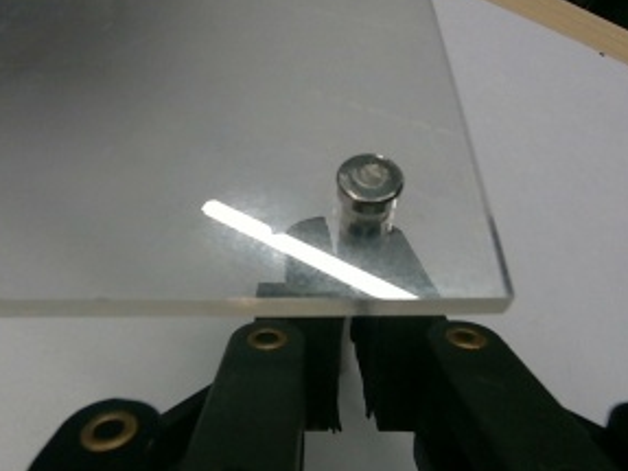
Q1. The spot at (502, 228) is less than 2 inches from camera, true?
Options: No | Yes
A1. No

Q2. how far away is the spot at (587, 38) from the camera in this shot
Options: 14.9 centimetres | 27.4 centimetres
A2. 27.4 centimetres

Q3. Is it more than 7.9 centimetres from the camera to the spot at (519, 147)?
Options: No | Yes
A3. Yes

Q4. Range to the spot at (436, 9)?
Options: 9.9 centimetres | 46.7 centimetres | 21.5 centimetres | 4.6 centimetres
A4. 21.5 centimetres

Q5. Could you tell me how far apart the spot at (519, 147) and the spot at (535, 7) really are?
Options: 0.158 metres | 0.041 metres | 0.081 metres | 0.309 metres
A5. 0.158 metres

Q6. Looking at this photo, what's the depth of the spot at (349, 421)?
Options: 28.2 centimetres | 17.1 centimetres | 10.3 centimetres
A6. 10.3 centimetres

